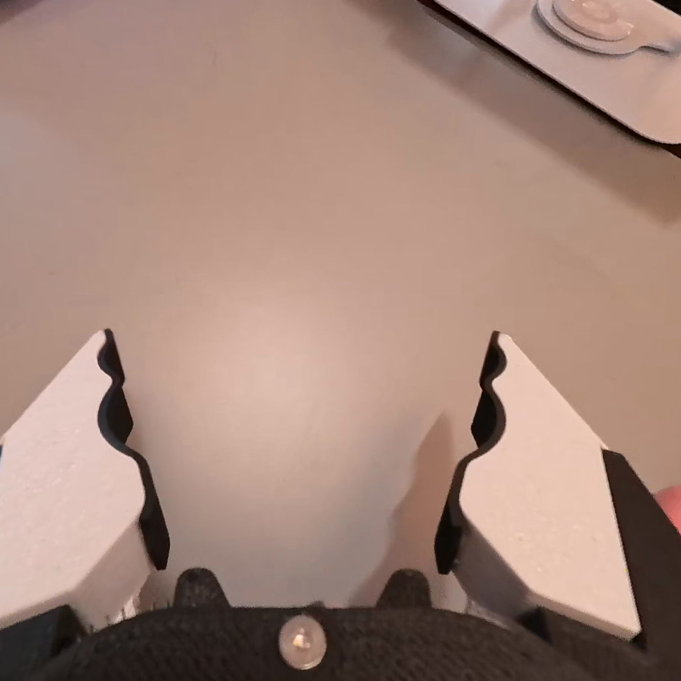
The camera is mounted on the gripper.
What is the distance between the camera and the spot at pixel (388, 476)? Answer: around 16.8 cm
What is the distance between the camera and the spot at pixel (188, 203)? Answer: around 20.7 cm
What is the distance between the camera and the spot at pixel (332, 385)? Answer: around 18.0 cm
What is the distance between the camera and the spot at pixel (227, 203)? Answer: around 21.3 cm
What is the distance between the camera and the spot at pixel (110, 501)? Answer: around 6.6 cm
What is the distance between the camera and the spot at pixel (94, 661)? Answer: around 4.3 cm
Is the spot at pixel (192, 96) more than 19 cm from where the picture was taken? Answer: yes
